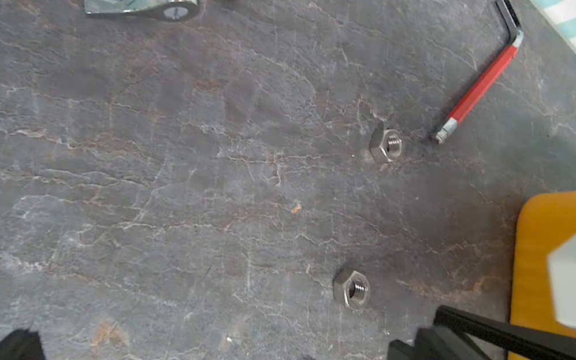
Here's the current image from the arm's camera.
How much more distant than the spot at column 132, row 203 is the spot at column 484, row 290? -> Roughly 17.7 centimeters farther from the camera.
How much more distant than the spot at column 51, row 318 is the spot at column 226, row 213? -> Roughly 5.9 centimeters farther from the camera.
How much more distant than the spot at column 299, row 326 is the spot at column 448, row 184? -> Roughly 9.4 centimeters farther from the camera.
